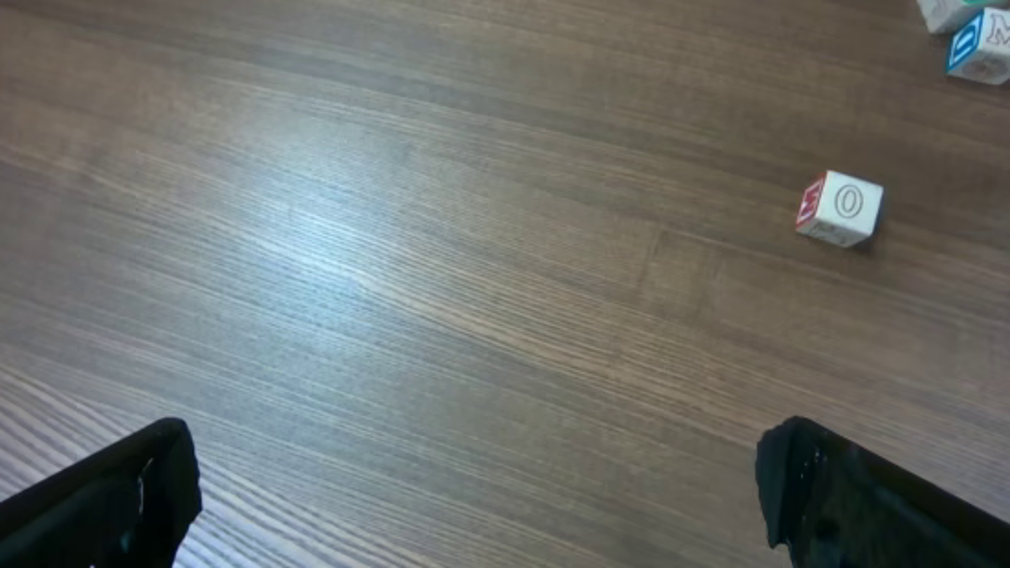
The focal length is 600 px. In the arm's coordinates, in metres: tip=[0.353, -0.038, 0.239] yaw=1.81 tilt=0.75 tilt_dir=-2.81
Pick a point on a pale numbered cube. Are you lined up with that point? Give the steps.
Pale numbered cube: pixel (994, 43)
Where the gripper would land if lowered straight down: (518, 429)
Offset right in the picture ≈ 0.276 m
Offset up in the picture ≈ 0.217 m
Picture right, in the arm's axes = (cos(yaw), sin(yaw)) = (cos(1.81), sin(1.81)) = (-0.237, 0.972)
Picture up, in the arm's axes = (-sin(yaw), cos(yaw)) = (-0.972, -0.237)
Move = offset right × picture right + offset up × picture up = 0.276 × (-0.237, 0.972) + 0.217 × (-0.972, -0.237) = (-0.276, 0.217) m
Goal = tip + move = (0.353, -0.038) + (-0.276, 0.217) = (0.077, 0.179) m
Distance to move = √((-0.276)² + 0.217²) = 0.351 m
Lined up (within 0.02 m)? 0.351 ≥ 0.02, so no
